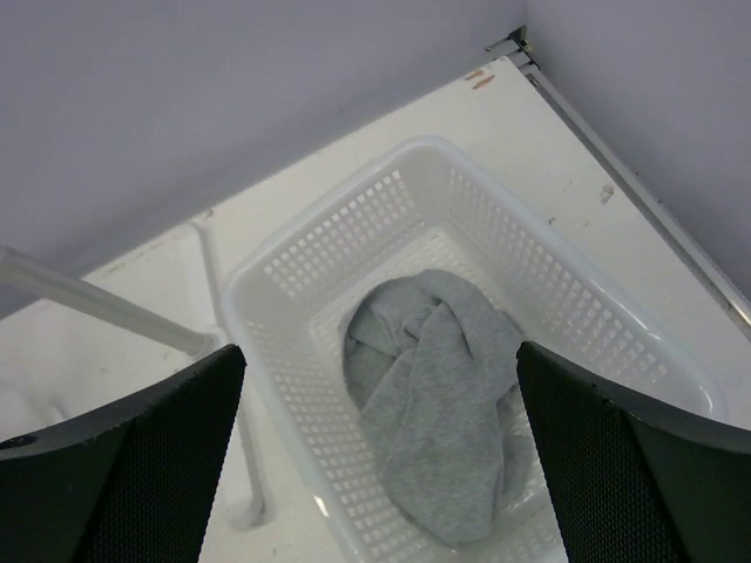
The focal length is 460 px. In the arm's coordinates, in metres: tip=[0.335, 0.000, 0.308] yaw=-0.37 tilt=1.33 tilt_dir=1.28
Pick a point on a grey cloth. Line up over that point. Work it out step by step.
Grey cloth: pixel (428, 346)
Going straight down, the gripper lands at: (463, 432)
Error right in the picture: about -0.022 m
Error up in the picture: about 0.064 m
Picture right, in the arm's axes = (cos(yaw), sin(yaw)) = (cos(-0.37), sin(-0.37)) = (0.932, -0.362)
Picture up, in the arm's axes = (-sin(yaw), cos(yaw)) = (0.362, 0.932)
Move = error right * picture right + error up * picture up = -0.022 * (0.932, -0.362) + 0.064 * (0.362, 0.932) = (0.003, 0.068) m
Goal = tip + move = (0.335, 0.000) + (0.003, 0.068) = (0.338, 0.068) m
Distance to move = sqrt(0.003^2 + 0.068^2) = 0.068 m
Lined up to begin with (within 0.02 m)? 0.068 >= 0.02, so no
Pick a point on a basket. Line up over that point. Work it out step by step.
Basket: pixel (424, 208)
Going straight down, the gripper lands at: (463, 432)
Error right in the picture: about -0.034 m
Error up in the picture: about 0.240 m
Picture right, in the arm's axes = (cos(yaw), sin(yaw)) = (cos(-0.37), sin(-0.37)) = (0.932, -0.362)
Picture up, in the arm's axes = (-sin(yaw), cos(yaw)) = (0.362, 0.932)
Move = error right * picture right + error up * picture up = -0.034 * (0.932, -0.362) + 0.240 * (0.362, 0.932) = (0.055, 0.236) m
Goal = tip + move = (0.335, 0.000) + (0.055, 0.236) = (0.390, 0.236) m
Distance to move = sqrt(0.055^2 + 0.236^2) = 0.242 m
Lined up to begin with (within 0.02 m)? 0.242 >= 0.02, so no
